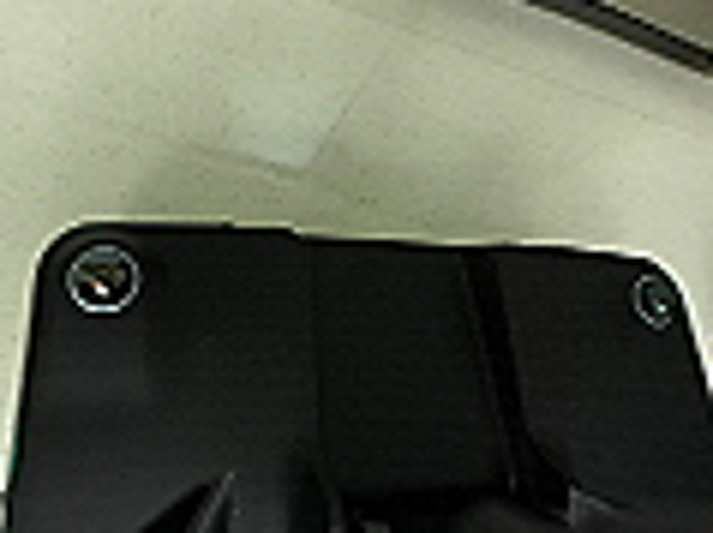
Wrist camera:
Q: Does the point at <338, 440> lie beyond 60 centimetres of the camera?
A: no
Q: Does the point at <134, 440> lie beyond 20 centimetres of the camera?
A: yes
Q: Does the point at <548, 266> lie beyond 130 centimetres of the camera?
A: no
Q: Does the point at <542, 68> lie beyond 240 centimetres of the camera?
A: no
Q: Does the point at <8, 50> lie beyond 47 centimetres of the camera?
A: yes
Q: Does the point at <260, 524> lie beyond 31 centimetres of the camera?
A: yes
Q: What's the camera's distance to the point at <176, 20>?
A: 80.8 centimetres
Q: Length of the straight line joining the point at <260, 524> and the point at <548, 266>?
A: 36.7 centimetres
